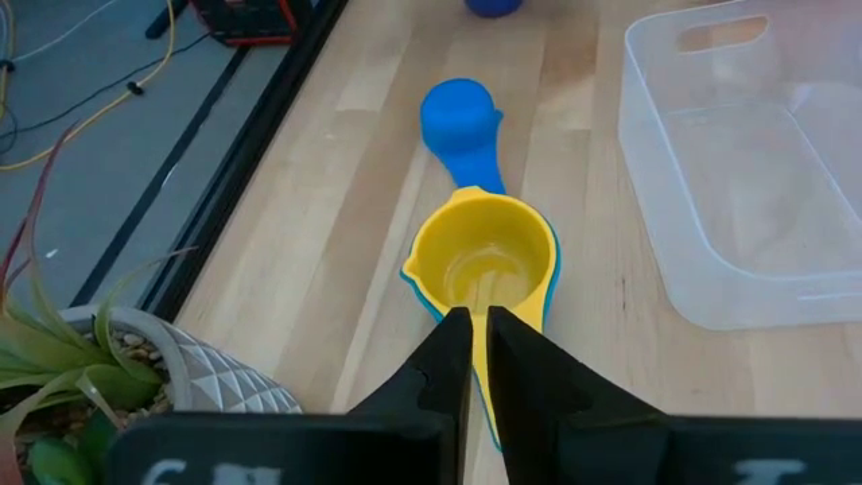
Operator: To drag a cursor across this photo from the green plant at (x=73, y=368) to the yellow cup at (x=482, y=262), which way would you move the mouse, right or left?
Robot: Right.
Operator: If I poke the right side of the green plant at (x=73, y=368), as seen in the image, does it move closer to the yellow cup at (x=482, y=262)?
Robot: No.
